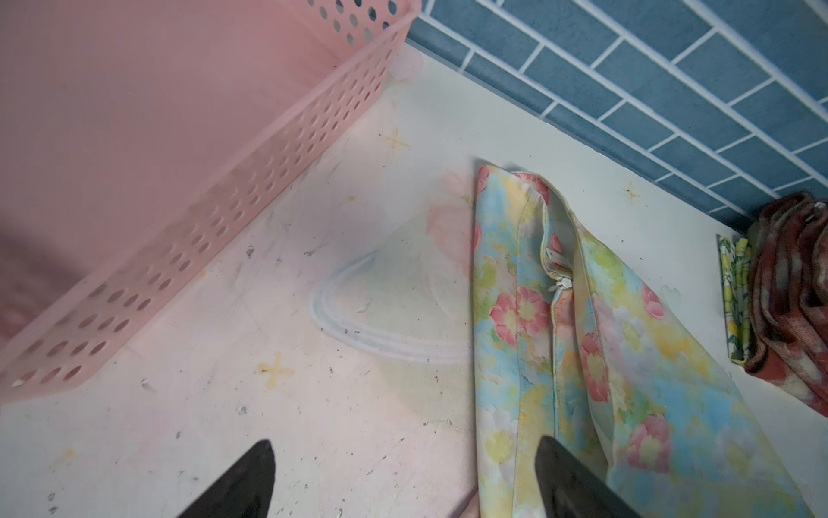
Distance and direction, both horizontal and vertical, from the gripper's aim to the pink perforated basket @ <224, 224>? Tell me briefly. Move the gripper 11.2 centimeters to the left and 3.4 centimeters up.
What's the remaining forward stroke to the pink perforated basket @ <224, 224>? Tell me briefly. I'd say 12.0 centimeters.
